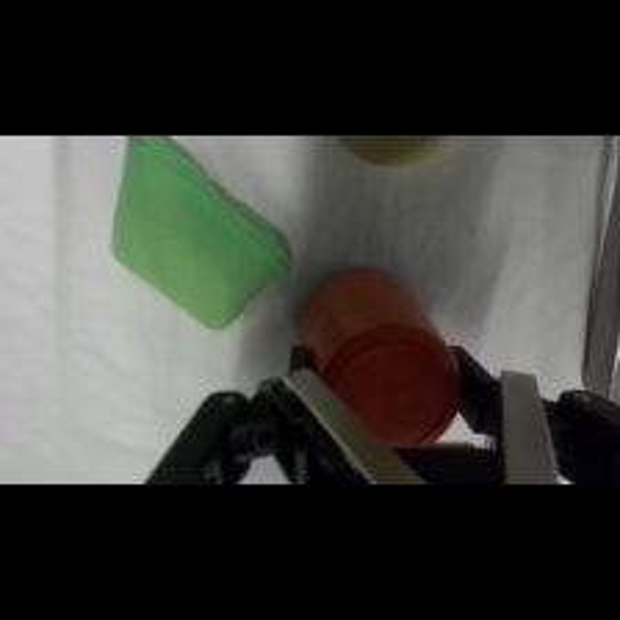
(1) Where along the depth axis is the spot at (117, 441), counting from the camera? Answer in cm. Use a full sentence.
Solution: Measured from the camera, the spot at (117, 441) is 23.5 centimetres away.
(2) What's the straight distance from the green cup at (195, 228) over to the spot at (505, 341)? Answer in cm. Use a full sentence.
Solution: The spot at (505, 341) lies at a distance from the green cup at (195, 228) of about 20.1 centimetres.
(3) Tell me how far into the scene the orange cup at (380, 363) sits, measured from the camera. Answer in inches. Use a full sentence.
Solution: The orange cup at (380, 363) is at a depth of 5.0 inches.
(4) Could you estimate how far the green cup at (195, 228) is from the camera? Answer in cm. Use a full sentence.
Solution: The z-distance from the camera to the green cup at (195, 228) is 14.2 centimetres.
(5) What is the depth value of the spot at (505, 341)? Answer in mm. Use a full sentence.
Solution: Looking through the camera, the spot at (505, 341) is about 220 millimetres away.
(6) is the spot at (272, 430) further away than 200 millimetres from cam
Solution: no
